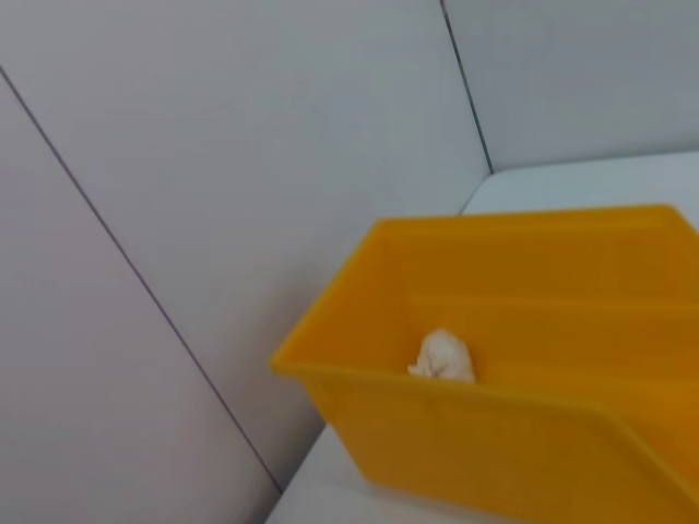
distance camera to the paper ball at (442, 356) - 45.2 centimetres.
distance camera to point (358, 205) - 54.7 centimetres.
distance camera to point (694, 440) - 35.9 centimetres.
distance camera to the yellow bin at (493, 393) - 29.0 centimetres.
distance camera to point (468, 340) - 46.5 centimetres.
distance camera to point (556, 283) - 40.0 centimetres.
